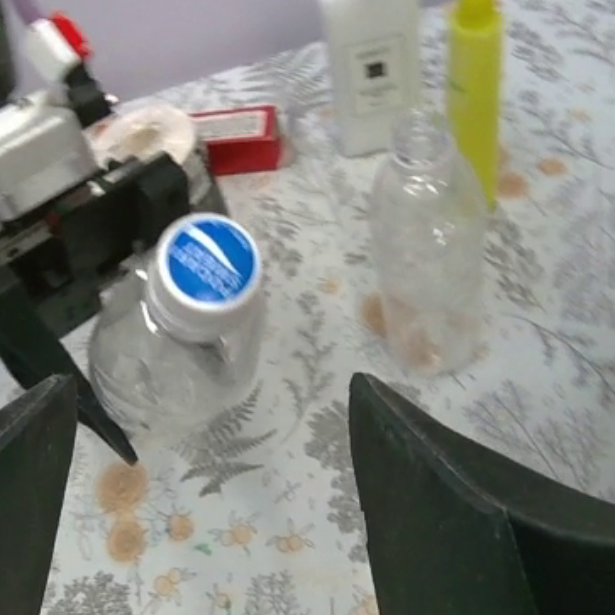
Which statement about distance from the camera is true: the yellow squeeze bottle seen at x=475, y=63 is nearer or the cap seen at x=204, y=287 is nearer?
the cap is nearer

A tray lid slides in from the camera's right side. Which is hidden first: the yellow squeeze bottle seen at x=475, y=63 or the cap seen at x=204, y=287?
the yellow squeeze bottle

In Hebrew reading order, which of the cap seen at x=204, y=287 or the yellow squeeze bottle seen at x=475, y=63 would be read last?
the cap

